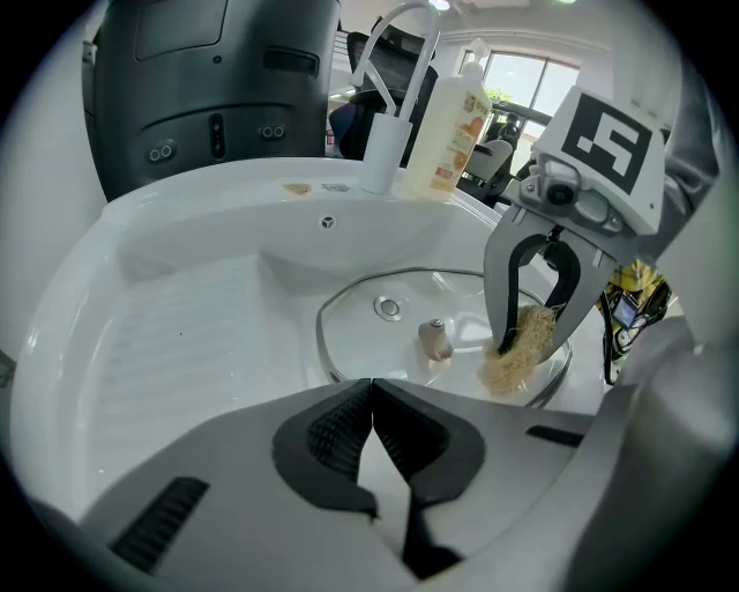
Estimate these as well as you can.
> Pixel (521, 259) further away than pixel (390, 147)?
no
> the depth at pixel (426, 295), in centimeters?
approx. 35.4 centimeters
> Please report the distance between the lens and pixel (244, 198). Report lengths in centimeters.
approx. 17.0 centimeters
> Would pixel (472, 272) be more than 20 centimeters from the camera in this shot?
yes
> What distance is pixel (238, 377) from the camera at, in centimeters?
approx. 9.8 centimeters
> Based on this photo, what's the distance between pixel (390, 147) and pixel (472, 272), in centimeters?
approx. 27.0 centimeters
